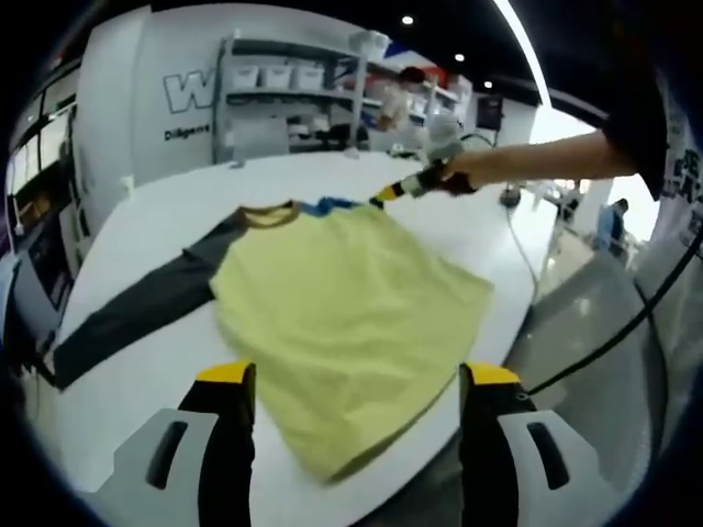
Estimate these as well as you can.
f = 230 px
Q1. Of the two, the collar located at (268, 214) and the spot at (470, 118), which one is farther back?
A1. the spot at (470, 118)

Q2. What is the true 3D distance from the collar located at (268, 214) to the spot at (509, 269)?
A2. approx. 0.504 m

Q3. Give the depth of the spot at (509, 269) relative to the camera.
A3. approx. 0.405 m

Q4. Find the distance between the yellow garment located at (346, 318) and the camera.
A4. approx. 0.259 m

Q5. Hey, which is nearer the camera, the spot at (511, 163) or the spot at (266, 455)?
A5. the spot at (266, 455)

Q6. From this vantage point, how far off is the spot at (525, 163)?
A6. approx. 0.254 m

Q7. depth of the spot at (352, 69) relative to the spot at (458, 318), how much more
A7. approx. 2.026 m

